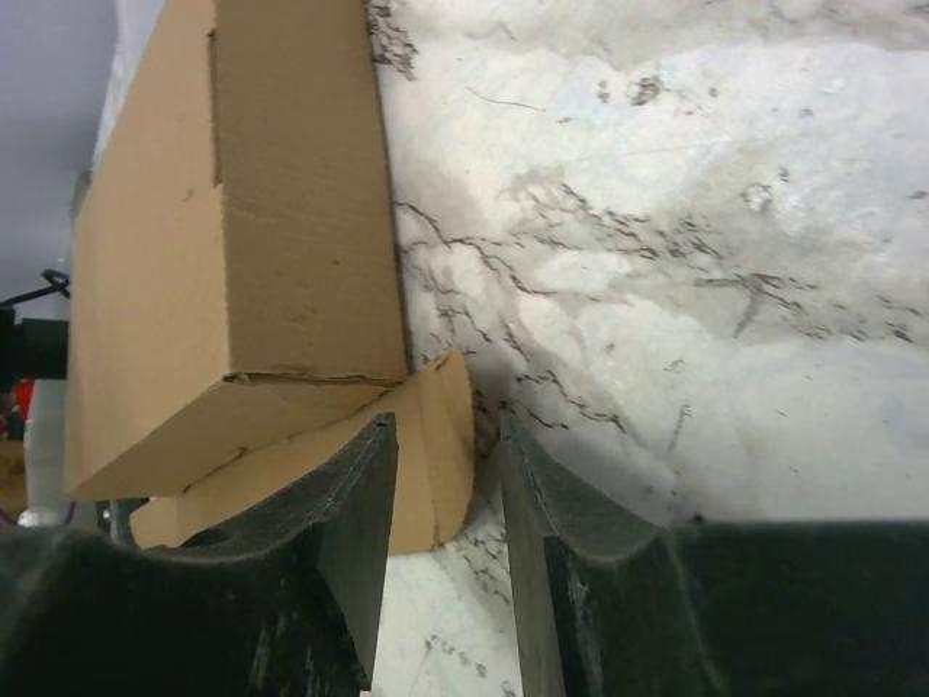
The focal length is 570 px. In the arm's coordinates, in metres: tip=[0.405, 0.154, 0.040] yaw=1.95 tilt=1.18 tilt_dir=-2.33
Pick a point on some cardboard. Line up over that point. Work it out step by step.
Cardboard: pixel (237, 323)
Spot straight below the gripper: (511, 426)
Offset right in the picture ≈ -0.046 m
Offset up in the picture ≈ 0.029 m
Picture right, in the arm's axes = (cos(yaw), sin(yaw)) = (cos(1.95), sin(1.95)) = (-0.370, 0.929)
Picture up, in the arm's axes = (-sin(yaw), cos(yaw)) = (-0.929, -0.370)
Move = offset right * picture right + offset up * picture up = -0.046 * (-0.370, 0.929) + 0.029 * (-0.929, -0.370) = (-0.010, -0.053) m
Goal = tip + move = (0.405, 0.154) + (-0.010, -0.053) = (0.395, 0.101) m
Length of the move = sqrt((-0.010)^2 + (-0.053)^2) = 0.054 m
Lined up to begin with (within 0.02 m)? 0.054 >= 0.02, so no
